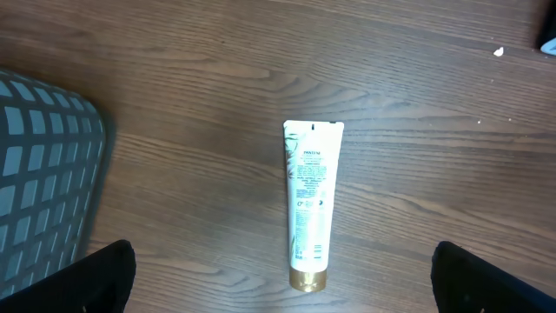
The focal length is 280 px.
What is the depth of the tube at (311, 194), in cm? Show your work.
Physical span ~ 21.6 cm
Edge pixels: (307, 291), (314, 122)
Span in pixels = sqrt((314 - 307)**2 + (291 - 122)**2) = 169 px
Distance = focal length * physical span / span in pixels = 280 * 21.6 / 169 = 35.8 cm
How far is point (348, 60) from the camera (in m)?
0.365
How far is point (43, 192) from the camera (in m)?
0.281
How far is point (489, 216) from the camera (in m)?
0.372
